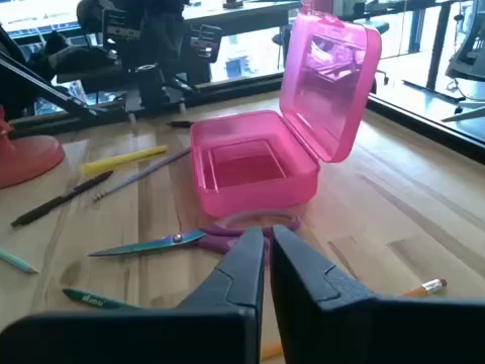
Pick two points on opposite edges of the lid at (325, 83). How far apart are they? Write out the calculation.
Actual span ~ 14.8 cm
Edge pixels: (309, 149), (341, 21)
Span in the image = sqrt((341 - 309)**2 + (149 - 21)**2) = 132 px
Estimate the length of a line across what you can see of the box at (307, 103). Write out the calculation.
Actual span ~ 23.8 cm
Edge pixels: (205, 210), (376, 32)
Span in the image = sqrt((376 - 205)**2 + (210 - 32)**2) = 247 px
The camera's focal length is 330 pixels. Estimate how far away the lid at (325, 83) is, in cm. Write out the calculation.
Depth = focal length * actual span / span in the image = 330 * 14.8 / 132 = 37.0 cm
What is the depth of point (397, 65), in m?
3.467
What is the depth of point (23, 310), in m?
0.278
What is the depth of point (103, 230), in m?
0.365
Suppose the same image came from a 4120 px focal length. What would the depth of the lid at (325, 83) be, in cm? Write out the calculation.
Depth = focal length * actual span / span in the image = 4120 * 14.8 / 132 = 461.9 cm
